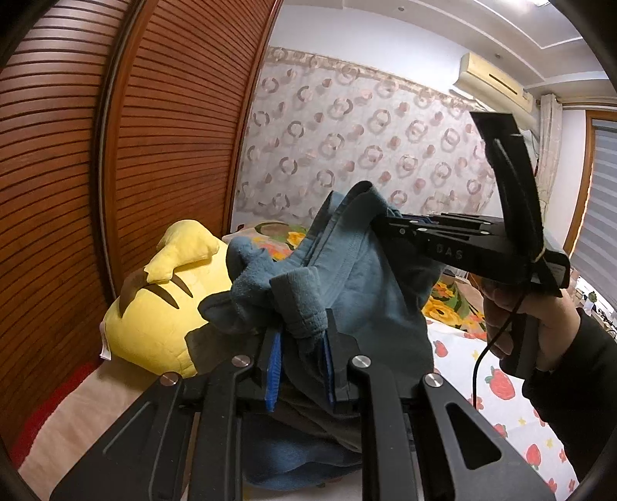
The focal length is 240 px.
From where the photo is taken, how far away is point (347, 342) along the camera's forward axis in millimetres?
89

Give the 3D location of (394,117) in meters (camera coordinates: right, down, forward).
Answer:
(0.690, -1.068, 1.471)

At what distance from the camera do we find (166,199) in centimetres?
55.9

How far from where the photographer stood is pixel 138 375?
33.6cm

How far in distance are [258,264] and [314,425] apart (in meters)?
0.104

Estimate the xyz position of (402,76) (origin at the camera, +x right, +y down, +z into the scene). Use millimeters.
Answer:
(772, -1408, 1313)

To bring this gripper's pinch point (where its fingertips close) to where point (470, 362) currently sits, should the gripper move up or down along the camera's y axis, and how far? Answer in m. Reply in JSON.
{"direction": "down", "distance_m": 0.127}

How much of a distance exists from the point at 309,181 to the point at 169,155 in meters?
1.360

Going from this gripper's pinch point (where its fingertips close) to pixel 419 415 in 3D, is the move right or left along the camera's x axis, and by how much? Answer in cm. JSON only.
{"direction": "right", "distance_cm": 3.8}

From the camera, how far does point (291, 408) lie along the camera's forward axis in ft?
0.395

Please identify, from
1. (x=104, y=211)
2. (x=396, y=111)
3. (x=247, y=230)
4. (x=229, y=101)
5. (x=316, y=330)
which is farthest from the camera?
(x=396, y=111)

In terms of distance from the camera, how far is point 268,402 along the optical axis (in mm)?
64

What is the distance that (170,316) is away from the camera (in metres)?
0.323

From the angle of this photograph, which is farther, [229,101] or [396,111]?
[396,111]

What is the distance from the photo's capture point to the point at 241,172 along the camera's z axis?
181.5cm

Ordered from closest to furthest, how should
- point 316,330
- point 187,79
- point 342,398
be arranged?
point 342,398 < point 316,330 < point 187,79

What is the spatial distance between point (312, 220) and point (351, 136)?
2.404 feet

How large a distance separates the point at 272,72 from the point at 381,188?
1.287 metres

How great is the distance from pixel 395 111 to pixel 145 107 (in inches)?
67.36

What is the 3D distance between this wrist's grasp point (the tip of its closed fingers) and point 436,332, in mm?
313

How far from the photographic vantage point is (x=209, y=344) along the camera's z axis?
123 millimetres

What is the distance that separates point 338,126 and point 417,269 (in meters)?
1.736

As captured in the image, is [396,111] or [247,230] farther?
[396,111]

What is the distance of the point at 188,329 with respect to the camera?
33.6 cm

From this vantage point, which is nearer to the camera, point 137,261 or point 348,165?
point 137,261

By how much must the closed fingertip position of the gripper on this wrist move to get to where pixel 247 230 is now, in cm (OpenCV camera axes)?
(-24.7, -16.5, 92.2)

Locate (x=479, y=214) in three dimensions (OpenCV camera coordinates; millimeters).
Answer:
(1494, -378, 1584)
